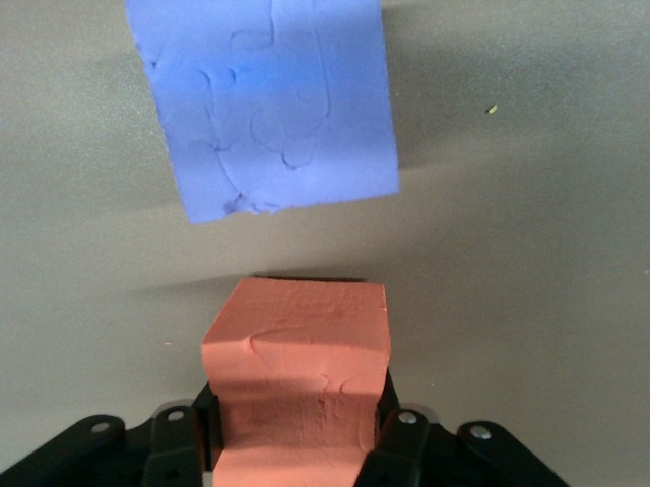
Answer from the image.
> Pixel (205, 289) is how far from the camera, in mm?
185 mm from the camera.
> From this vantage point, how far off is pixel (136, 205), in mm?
170 mm from the camera.
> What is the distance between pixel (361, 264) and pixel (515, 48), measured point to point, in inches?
It's about 4.2 in.
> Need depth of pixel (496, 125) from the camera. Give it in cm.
Its depth is about 16.0 cm.
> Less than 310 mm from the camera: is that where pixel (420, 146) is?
Yes.
